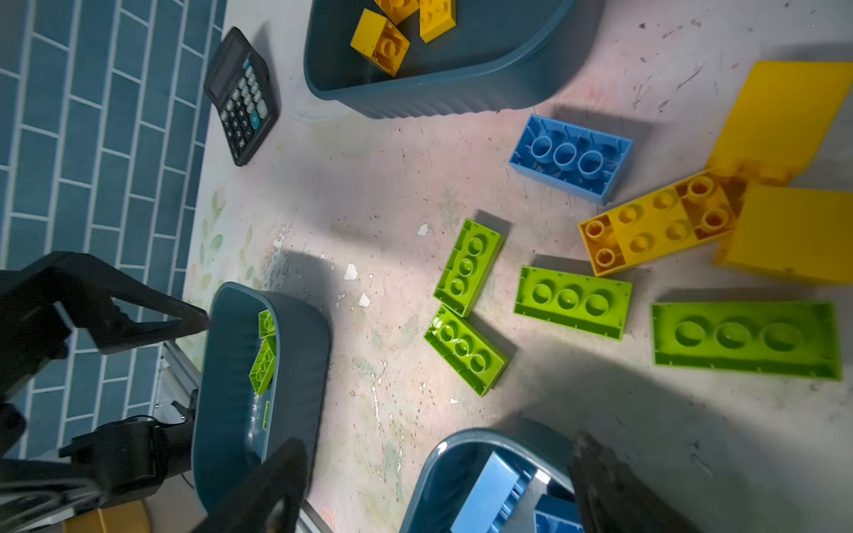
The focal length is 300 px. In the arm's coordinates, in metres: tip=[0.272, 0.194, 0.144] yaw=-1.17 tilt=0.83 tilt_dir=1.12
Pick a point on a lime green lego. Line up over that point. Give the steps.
Lime green lego: pixel (765, 337)
Where the gripper would land: (544, 378)
Offset right in the picture ~ 0.104 m
Offset up in the picture ~ 0.030 m
Picture right, in the arm's axes = (cos(yaw), sin(yaw)) = (cos(-1.17), sin(-1.17)) = (0.390, -0.921)
Picture up, in the arm's axes = (-sin(yaw), cos(yaw)) = (0.921, 0.390)
Move = offset right * picture right + offset up * picture up = 0.104 * (0.390, -0.921) + 0.030 * (0.921, 0.390) = (0.068, -0.084) m
New position = tip + move = (0.272, 0.194) + (0.068, -0.084) = (0.340, 0.110) m
Length of the move = sqrt(0.068**2 + (-0.084)**2) = 0.108 m
Already lined up (within 0.02 m)? 0.108 >= 0.02, so no
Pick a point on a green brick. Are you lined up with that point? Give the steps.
Green brick: pixel (478, 243)
Where the gripper would land: (544, 378)
Offset right in the picture ~ -0.041 m
Offset up in the picture ~ 0.089 m
Picture right, in the arm's axes = (cos(yaw), sin(yaw)) = (cos(-1.17), sin(-1.17)) = (0.390, -0.921)
Picture up, in the arm's axes = (-sin(yaw), cos(yaw)) = (0.921, 0.390)
Move = offset right * picture right + offset up * picture up = -0.041 * (0.390, -0.921) + 0.089 * (0.921, 0.390) = (0.066, 0.072) m
New position = tip + move = (0.272, 0.194) + (0.066, 0.072) = (0.338, 0.266) m
Length of the move = sqrt(0.066**2 + 0.072**2) = 0.098 m
Lined up (within 0.02 m)? 0.098 >= 0.02, so no
